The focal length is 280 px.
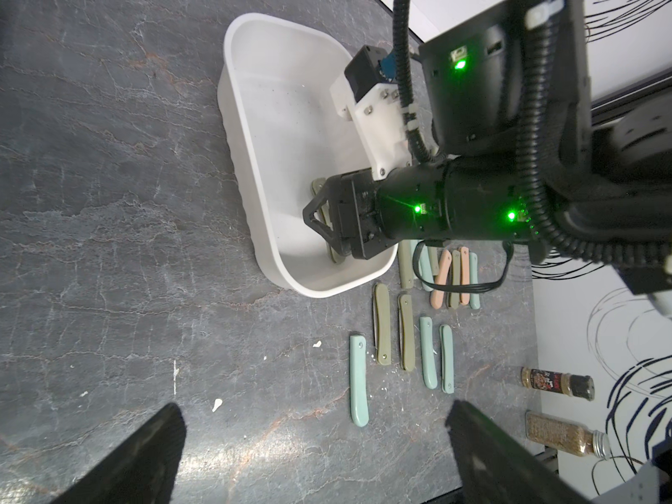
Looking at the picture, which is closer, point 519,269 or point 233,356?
point 233,356

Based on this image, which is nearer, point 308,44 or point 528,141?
point 528,141

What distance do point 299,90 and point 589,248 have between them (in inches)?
12.59

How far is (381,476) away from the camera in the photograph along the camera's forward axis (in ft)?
1.14

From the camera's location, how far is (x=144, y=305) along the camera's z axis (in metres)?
0.22

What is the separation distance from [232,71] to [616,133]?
247 millimetres

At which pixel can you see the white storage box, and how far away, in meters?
(247, 131), 0.221 meters

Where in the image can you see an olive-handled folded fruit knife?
[318,185]

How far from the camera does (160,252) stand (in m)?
0.23

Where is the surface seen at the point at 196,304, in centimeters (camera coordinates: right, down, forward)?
(-12.5, 4.4, 24.1)

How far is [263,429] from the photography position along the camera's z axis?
26.5 centimetres

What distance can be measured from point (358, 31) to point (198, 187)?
0.35 metres

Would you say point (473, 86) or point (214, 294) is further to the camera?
point (214, 294)

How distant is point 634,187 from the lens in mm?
133

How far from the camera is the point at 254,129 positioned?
0.30 meters

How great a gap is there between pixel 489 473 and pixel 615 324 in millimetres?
798

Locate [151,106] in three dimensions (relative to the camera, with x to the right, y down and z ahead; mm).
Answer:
(-165, -121, 239)

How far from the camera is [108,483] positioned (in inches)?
2.25

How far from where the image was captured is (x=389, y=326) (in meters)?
0.38
